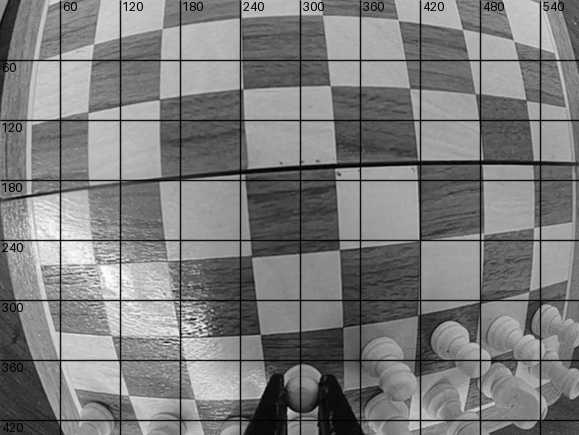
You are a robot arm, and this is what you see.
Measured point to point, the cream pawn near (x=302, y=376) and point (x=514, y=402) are 9.5 centimetres apart.
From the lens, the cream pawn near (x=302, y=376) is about 8.7 centimetres away.
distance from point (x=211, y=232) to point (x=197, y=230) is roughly 0.5 centimetres
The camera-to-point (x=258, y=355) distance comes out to 11.3 centimetres.
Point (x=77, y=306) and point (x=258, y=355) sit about 7.6 centimetres from each other.
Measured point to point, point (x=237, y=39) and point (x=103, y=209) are 7.9 centimetres apart.
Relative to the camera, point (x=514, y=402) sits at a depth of 9.5 centimetres.
